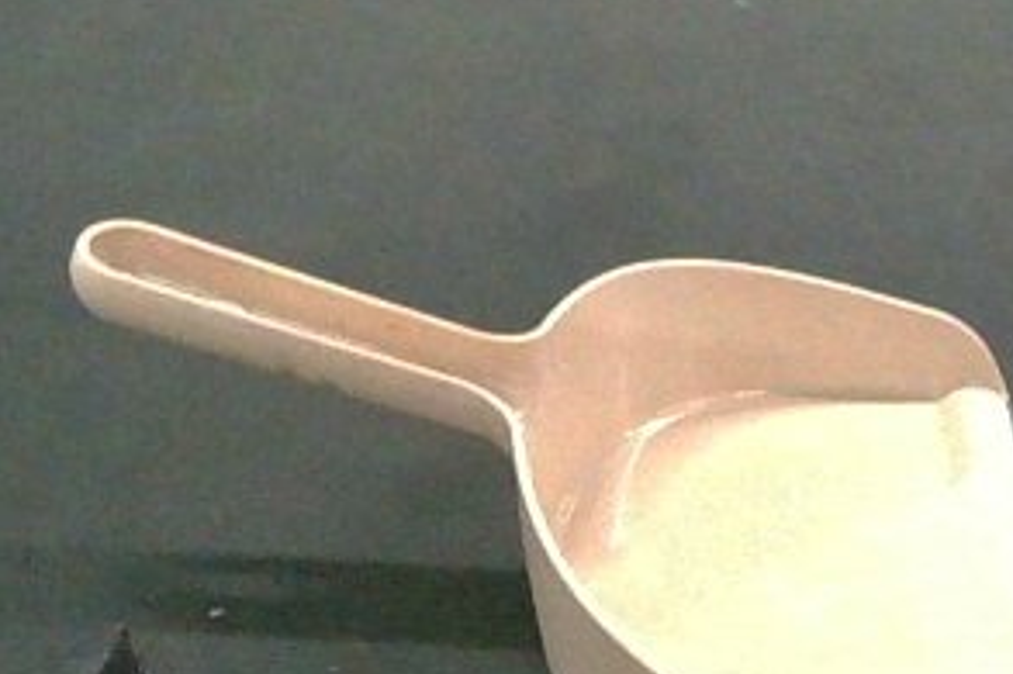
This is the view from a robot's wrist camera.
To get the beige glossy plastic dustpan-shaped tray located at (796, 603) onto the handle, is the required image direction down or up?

Up

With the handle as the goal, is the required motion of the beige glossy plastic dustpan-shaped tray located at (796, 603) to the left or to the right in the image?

Left

